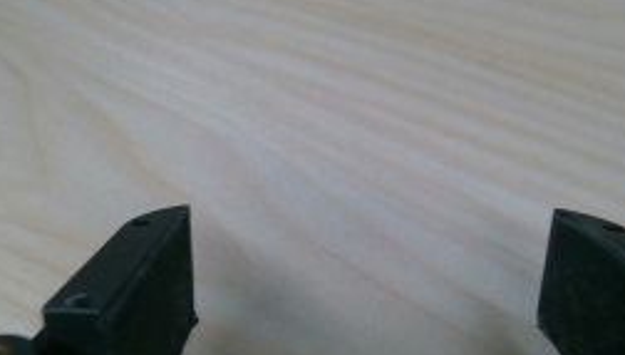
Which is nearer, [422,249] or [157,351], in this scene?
[157,351]

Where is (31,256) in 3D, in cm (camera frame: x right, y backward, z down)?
(-6.3, -12.0, 1.8)

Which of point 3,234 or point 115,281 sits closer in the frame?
point 115,281

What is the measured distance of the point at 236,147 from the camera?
0.13m

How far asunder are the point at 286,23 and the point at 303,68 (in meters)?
0.02

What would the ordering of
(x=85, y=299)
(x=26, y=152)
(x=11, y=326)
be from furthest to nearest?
(x=26, y=152), (x=11, y=326), (x=85, y=299)

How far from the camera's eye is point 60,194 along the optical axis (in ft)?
0.42

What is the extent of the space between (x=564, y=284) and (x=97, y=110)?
116mm

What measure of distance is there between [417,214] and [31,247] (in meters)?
0.09

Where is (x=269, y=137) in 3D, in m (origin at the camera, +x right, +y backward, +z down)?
(-0.011, -0.136, -0.010)

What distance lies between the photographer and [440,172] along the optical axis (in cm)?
13.0

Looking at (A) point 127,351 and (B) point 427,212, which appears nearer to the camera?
(A) point 127,351

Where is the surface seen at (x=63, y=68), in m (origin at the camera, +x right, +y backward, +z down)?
(-0.068, -0.148, -0.030)

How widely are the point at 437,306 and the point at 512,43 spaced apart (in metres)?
0.08

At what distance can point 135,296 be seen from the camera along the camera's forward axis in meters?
0.07

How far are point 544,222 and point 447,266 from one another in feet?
0.09

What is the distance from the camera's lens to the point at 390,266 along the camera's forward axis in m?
0.12

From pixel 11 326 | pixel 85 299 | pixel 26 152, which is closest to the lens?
pixel 85 299

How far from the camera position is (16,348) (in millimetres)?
62

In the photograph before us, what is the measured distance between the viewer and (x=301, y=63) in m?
0.15

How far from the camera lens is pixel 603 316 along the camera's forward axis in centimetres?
7.6

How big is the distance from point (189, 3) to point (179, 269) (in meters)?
0.10

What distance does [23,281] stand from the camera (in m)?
0.12
